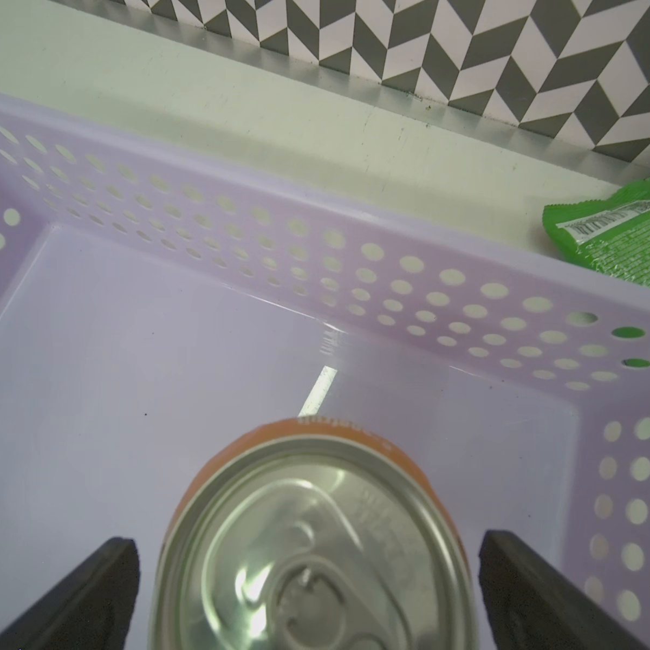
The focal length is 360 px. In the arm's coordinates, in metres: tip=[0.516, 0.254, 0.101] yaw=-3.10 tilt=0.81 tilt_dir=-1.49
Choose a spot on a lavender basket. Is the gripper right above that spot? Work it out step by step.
Lavender basket: pixel (36, 301)
Spot straight below the gripper: (290, 548)
Error right in the picture ~ -0.151 m
Error up in the picture ~ 0.104 m
Picture right, in the arm's axes = (cos(yaw), sin(yaw)) = (cos(-3.10), sin(-3.10)) = (-0.999, -0.042)
Picture up, in the arm's axes = (-sin(yaw), cos(yaw)) = (0.042, -0.999)
Move = error right * picture right + error up * picture up = -0.151 * (-0.999, -0.042) + 0.104 * (0.042, -0.999) = (0.155, -0.098) m
New position = tip + move = (0.516, 0.254) + (0.155, -0.098) = (0.671, 0.156) m
Distance to move = sqrt(0.155**2 + (-0.098)**2) = 0.183 m
Lined up (within 0.02 m)? 0.183 >= 0.02, so no
